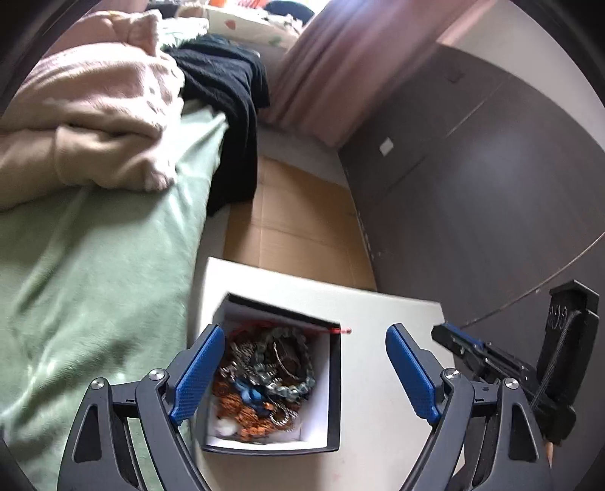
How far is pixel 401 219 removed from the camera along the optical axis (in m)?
0.993

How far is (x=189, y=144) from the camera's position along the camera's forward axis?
29.2cm

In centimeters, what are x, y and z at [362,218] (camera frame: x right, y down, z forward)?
(32.0, -24.1, 123.3)

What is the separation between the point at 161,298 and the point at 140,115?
0.216 m

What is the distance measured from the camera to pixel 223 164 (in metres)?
0.555

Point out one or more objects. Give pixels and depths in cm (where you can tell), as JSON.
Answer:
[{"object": "green sheet", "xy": [94, 264]}, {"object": "black jewelry box", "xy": [332, 377], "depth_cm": 17.8}, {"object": "dark wall", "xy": [472, 189], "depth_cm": 68.4}, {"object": "green bead bracelet", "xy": [292, 380]}, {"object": "white table", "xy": [378, 314], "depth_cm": 32.1}]

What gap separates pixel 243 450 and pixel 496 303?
30.93 inches

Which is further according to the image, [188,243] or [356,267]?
[356,267]

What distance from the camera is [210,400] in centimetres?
14.8

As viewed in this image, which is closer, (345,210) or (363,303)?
(363,303)

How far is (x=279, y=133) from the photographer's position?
1.336 metres

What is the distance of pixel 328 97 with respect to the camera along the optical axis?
115.7 cm

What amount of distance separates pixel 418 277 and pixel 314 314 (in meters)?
0.744

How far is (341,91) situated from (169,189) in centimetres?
135.2

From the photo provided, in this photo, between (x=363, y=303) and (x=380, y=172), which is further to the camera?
(x=380, y=172)

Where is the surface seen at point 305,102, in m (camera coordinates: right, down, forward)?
(0.007, -0.975, 1.181)

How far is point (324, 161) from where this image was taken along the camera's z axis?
142.0 centimetres

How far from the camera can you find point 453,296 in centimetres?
70.1
